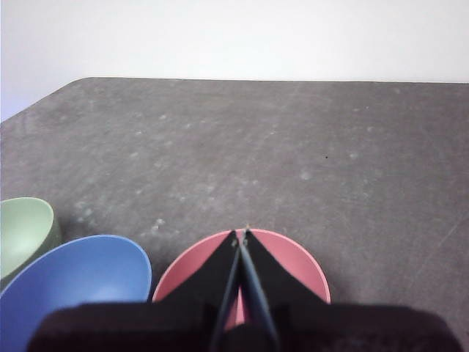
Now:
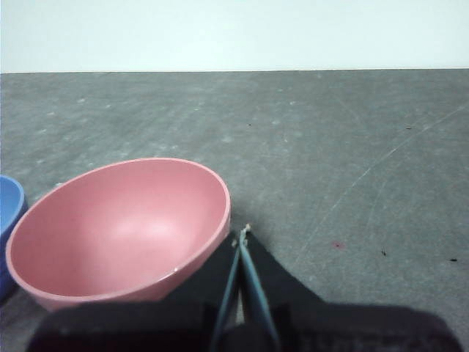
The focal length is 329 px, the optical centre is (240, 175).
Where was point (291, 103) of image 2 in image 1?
[369, 128]
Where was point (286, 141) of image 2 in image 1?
[365, 181]
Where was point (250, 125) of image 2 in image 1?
[327, 157]
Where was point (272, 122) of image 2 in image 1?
[350, 155]
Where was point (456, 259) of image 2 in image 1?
out of view
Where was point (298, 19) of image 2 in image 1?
[378, 30]
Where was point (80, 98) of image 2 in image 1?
[162, 114]
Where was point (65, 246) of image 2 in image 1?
hidden
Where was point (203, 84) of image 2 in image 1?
[275, 99]
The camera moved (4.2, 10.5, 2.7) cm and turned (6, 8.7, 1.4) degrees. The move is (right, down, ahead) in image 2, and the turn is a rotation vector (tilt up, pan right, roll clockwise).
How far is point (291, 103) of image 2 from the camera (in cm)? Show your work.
In image 1: (369, 128)
Lens distortion: small
Corrected for the turn = (369, 128) rotated by (-6, -8.7, -1.4) degrees = (313, 162)
Disparity in y = 162 − 103 = 59 px
Pixels from centre = 162 − 175 = -13 px
Depth = (focal length × move down − pixels from centre × move ahead) ÷ disparity = (329 × 10.5 − (-13) × 2.7) ÷ 59 = (3454.5 − (-35.1)) ÷ 59 = 3489.6 ÷ 59 = 59.1 cm
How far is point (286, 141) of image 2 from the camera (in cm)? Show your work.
In image 1: (365, 181)
Lens distortion: small
Corrected for the turn = (365, 181) rotated by (-6, -8.7, -1.4) degrees = (312, 212)
Disparity in y = 212 − 141 = 71 px
Pixels from centre = 212 − 175 = 37 px
Depth = (focal length × move down − pixels from centre × move ahead) ÷ disparity = (329 × 10.5 − 37 × 2.7) ÷ 71 = (3454.5 − 99.9) ÷ 71 = 3354.6 ÷ 71 = 47.2 cm
